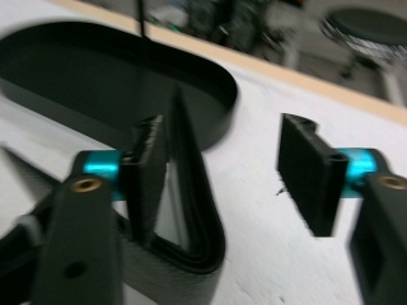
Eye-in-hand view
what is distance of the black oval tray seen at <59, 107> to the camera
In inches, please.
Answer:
The camera is 9.9 inches from the black oval tray seen at <59, 107>.
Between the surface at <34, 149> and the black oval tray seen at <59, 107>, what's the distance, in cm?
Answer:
I get 4.4 centimetres.
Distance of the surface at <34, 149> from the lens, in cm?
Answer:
24.7 centimetres from the camera.
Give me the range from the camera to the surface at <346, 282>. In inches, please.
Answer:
Roughly 7.6 inches.
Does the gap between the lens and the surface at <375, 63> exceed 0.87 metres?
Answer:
Yep
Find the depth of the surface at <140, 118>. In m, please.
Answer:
The camera is 0.286 metres from the surface at <140, 118>.
